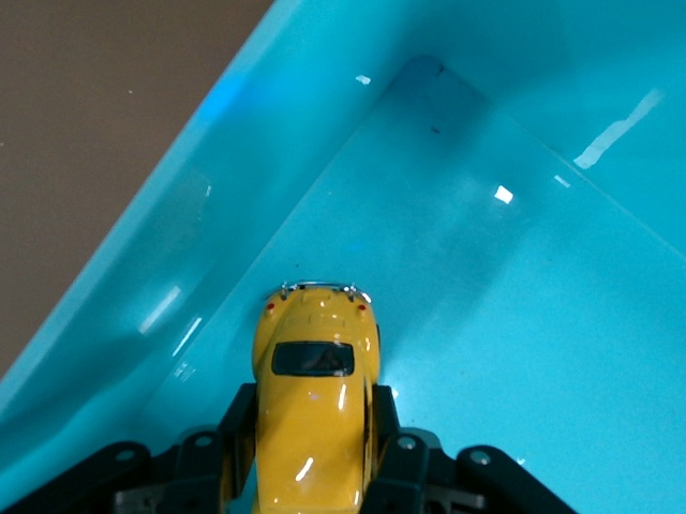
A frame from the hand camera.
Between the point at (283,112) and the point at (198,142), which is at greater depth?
the point at (283,112)
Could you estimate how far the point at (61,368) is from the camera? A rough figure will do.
101 millimetres
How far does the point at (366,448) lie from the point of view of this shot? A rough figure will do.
138 millimetres
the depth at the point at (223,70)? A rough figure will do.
181 millimetres
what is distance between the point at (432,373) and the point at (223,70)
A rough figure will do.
164 millimetres
